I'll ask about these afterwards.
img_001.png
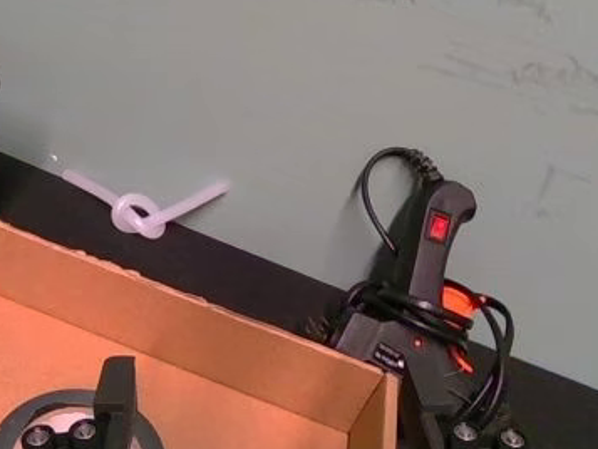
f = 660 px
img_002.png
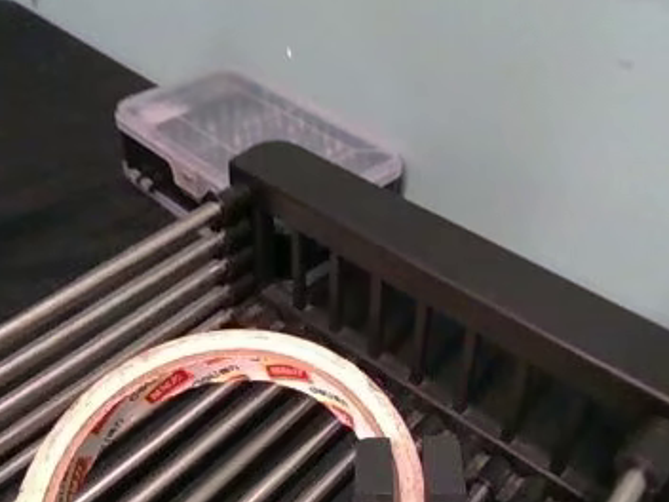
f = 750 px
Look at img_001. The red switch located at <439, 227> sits 31.1 centimetres from the camera.
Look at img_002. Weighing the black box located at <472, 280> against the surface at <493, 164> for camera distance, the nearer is the black box located at <472, 280>.
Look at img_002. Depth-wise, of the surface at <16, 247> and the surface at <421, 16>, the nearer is the surface at <421, 16>.
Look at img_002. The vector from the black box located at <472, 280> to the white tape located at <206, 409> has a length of 12.8 centimetres.
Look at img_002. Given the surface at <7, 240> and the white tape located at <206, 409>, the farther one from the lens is the surface at <7, 240>.
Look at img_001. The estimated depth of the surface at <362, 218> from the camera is 36.0 centimetres.
